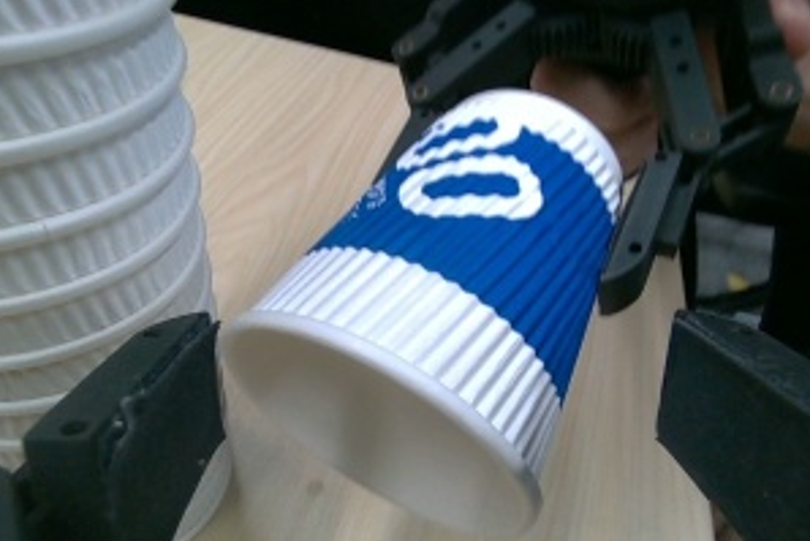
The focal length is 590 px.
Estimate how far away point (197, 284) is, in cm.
15.0
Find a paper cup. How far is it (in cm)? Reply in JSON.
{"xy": [400, 352], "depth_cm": 9.8}
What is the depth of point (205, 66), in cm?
46.9
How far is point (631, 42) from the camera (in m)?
0.17
